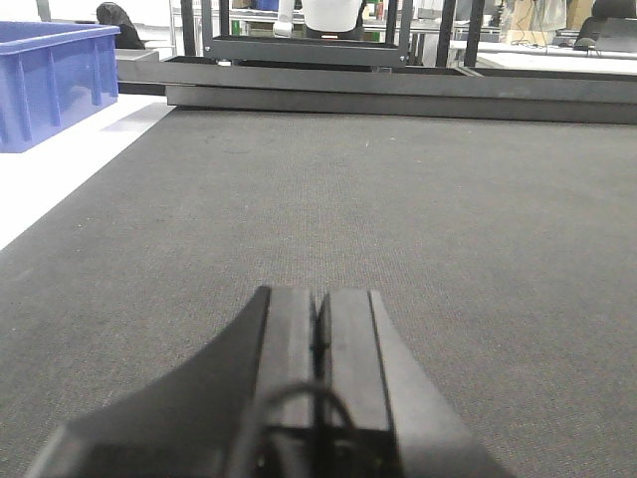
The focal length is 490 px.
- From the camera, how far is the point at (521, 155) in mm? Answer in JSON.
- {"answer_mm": 759}
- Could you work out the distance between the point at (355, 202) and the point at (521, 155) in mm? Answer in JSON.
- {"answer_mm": 344}
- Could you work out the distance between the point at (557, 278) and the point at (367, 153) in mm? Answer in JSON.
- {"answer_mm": 373}
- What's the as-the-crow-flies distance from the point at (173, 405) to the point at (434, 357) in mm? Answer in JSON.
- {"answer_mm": 280}
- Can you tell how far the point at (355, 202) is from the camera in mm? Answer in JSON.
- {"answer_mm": 565}
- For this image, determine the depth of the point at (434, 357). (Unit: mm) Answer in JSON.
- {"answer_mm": 321}
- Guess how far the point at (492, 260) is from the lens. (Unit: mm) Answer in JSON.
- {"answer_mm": 448}
